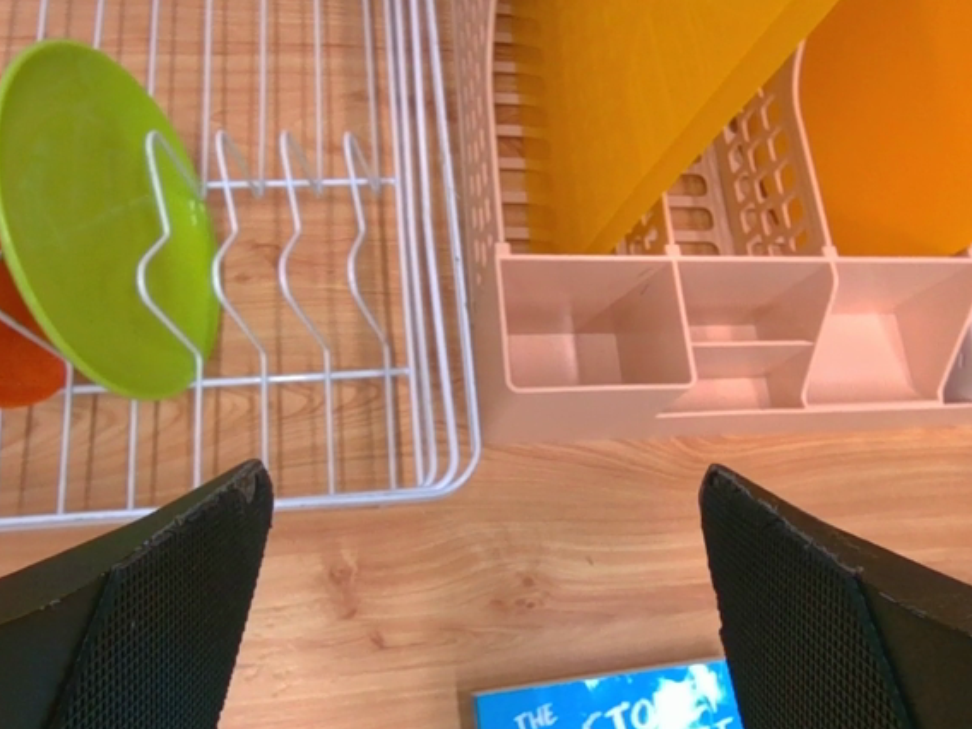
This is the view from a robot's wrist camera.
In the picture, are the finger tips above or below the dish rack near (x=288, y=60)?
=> Below
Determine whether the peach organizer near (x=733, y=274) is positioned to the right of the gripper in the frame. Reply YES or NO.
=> YES
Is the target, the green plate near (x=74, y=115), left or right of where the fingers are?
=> Left
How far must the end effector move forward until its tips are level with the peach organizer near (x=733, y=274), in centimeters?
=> 19.1 centimeters
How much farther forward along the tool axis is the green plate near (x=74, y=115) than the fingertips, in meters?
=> 0.190 meters
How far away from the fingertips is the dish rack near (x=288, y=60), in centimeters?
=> 38.6 centimeters
